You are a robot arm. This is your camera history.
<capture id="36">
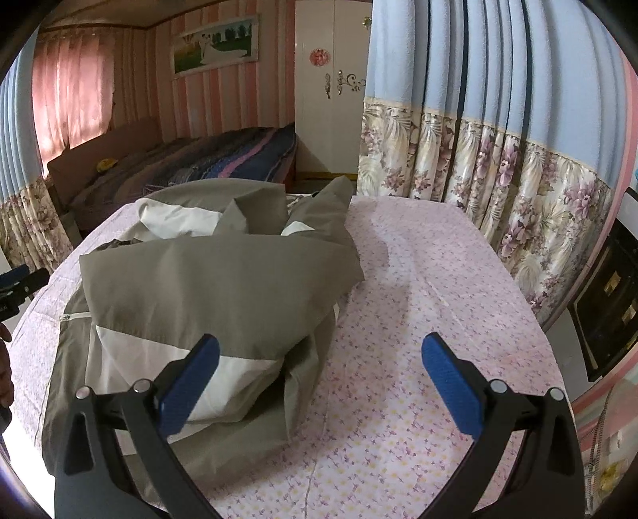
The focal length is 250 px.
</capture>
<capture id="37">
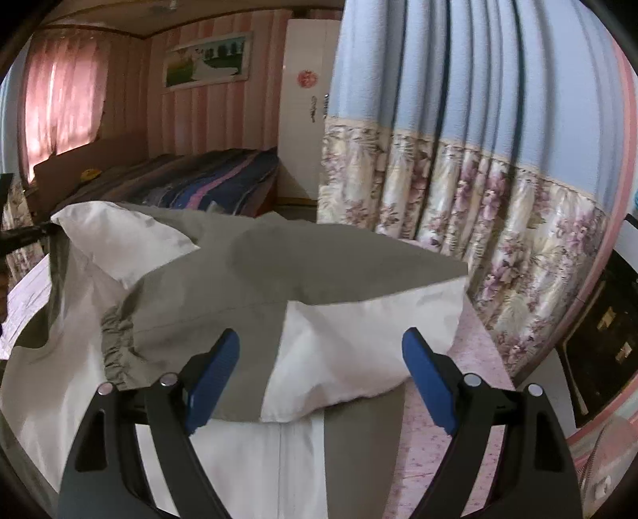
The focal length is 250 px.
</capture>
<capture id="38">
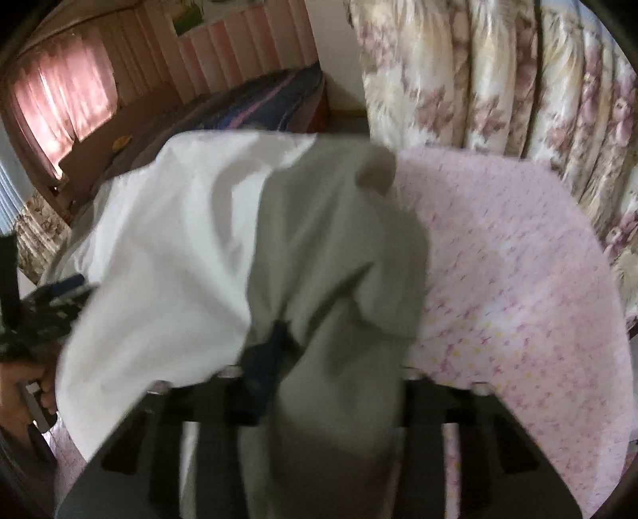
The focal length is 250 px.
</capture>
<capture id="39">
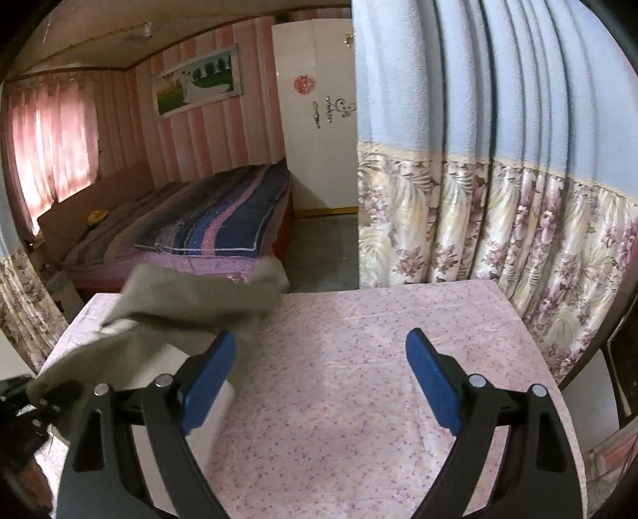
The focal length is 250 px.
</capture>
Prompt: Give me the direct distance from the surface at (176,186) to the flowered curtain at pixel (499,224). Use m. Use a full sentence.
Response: The segment joining the surface at (176,186) and the flowered curtain at pixel (499,224) has a length of 3.22m.

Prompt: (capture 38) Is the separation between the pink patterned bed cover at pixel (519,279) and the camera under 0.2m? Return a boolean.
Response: true

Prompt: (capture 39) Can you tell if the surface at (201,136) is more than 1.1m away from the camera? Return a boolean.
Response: true

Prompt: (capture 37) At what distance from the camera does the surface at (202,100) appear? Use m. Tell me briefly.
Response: The scene depth at the surface at (202,100) is 2.47m.

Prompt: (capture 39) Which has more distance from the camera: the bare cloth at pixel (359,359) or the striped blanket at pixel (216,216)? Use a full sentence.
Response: Between the striped blanket at pixel (216,216) and the bare cloth at pixel (359,359), the more distant from the lens is the striped blanket.

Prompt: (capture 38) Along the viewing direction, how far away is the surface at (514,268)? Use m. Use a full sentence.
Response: Relative to the camera, the surface at (514,268) sits at a depth of 0.14m.

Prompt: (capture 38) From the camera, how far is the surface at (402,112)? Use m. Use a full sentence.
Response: The camera sees the surface at (402,112) at a depth of 0.26m.

